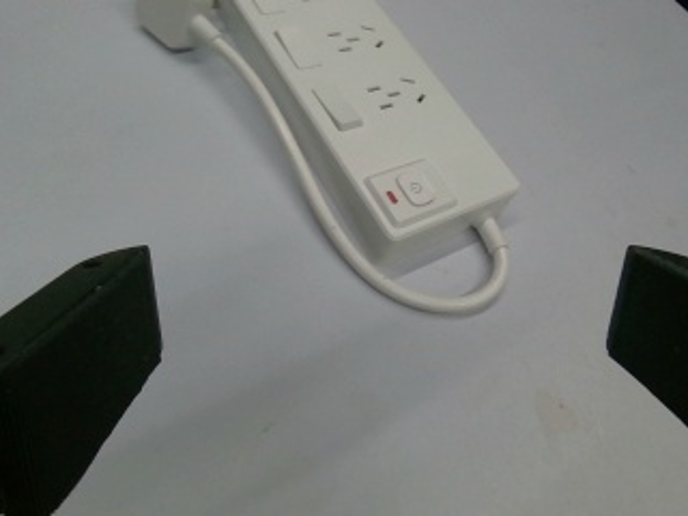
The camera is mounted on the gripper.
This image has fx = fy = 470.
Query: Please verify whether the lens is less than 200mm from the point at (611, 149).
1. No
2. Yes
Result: 1
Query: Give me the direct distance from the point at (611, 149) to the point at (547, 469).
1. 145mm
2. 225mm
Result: 2
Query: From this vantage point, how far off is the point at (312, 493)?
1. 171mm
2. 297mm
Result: 1
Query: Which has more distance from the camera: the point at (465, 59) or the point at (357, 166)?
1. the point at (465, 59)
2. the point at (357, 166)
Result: 1
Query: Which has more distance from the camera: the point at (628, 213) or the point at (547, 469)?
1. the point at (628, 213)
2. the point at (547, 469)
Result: 1
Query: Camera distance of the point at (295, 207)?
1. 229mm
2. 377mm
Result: 1
